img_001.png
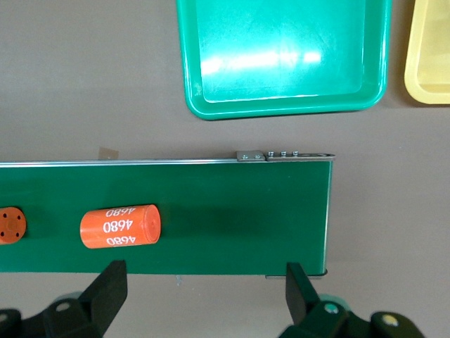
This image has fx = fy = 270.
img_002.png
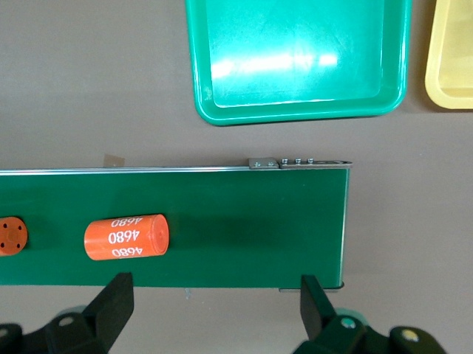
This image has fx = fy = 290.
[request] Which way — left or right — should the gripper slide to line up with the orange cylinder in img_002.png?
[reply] left
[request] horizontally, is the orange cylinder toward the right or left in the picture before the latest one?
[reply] left
